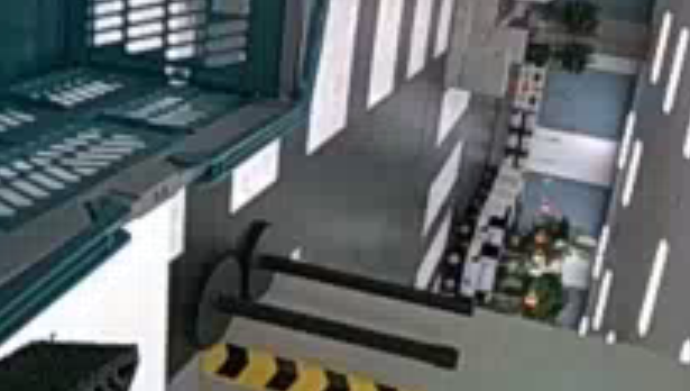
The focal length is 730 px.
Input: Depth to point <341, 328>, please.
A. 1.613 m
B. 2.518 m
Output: B. 2.518 m
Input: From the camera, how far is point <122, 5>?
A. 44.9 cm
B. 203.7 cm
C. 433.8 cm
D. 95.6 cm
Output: A. 44.9 cm
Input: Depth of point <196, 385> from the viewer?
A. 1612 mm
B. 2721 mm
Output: B. 2721 mm
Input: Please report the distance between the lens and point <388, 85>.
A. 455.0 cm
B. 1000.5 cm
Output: A. 455.0 cm
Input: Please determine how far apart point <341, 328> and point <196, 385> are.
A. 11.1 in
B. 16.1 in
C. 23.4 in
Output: C. 23.4 in
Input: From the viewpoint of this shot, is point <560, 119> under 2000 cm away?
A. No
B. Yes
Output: B. Yes
